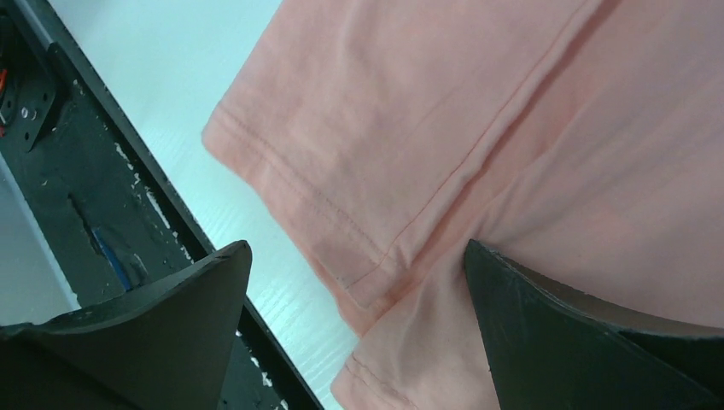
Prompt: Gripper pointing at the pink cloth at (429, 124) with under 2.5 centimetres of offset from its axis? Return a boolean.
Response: False

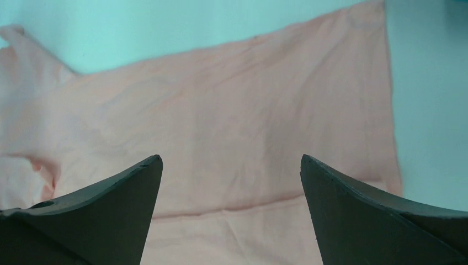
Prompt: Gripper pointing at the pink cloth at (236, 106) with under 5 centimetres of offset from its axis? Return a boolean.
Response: False

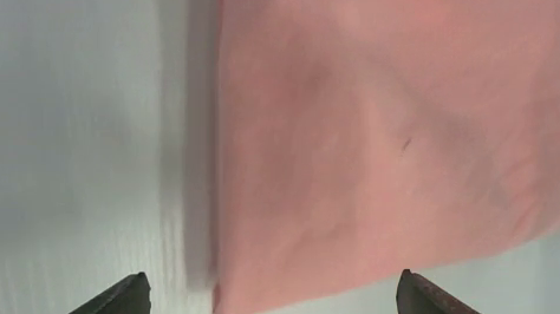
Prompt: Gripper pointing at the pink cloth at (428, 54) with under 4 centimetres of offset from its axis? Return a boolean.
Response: False

